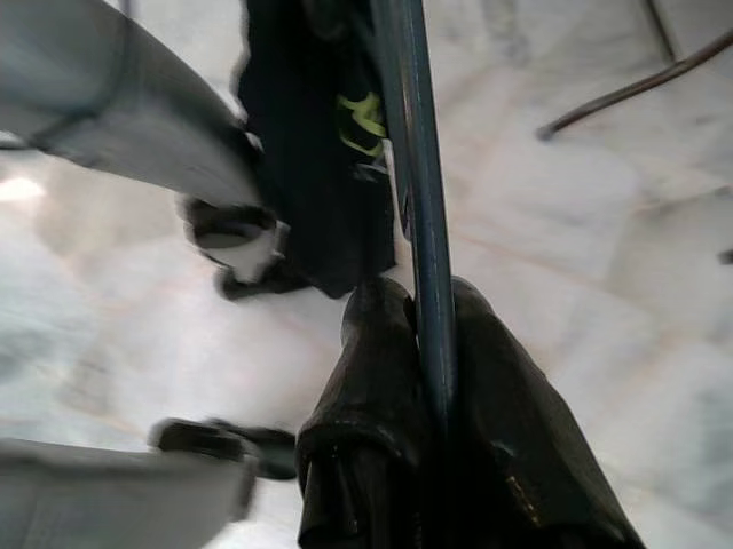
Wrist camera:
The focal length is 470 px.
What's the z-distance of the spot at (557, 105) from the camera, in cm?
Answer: 90.1 centimetres
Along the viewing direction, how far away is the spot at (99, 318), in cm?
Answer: 75.5 centimetres
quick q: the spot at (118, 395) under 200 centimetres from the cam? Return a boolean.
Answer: true
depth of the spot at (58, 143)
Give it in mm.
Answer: 265 millimetres
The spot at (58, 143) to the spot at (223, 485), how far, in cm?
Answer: 27.1 centimetres
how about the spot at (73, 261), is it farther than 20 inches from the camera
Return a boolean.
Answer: true
